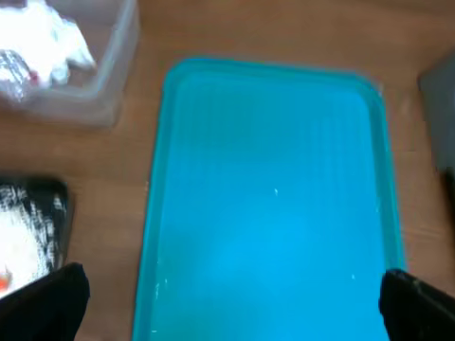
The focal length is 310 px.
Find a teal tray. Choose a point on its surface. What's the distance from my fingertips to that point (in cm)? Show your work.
Where the fingertips would meet: at (232, 280), depth ≈ 9.5 cm
Teal tray: at (273, 245), depth ≈ 36.0 cm
Ahead = object depth - fingertip depth = 36.0 - 9.5 = 26.5 cm
Right of the fingertips ≈ 4.6 cm
Down from the fingertips ≈ 5.3 cm
Total distance = sqrt(ahead^2 + right^2 + down^2) = sqrt(26.5^2 + 4.6^2 + 5.3^2) = 27.4 cm
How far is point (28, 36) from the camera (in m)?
0.377
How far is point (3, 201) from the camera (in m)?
0.339
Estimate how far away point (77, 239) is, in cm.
34.0
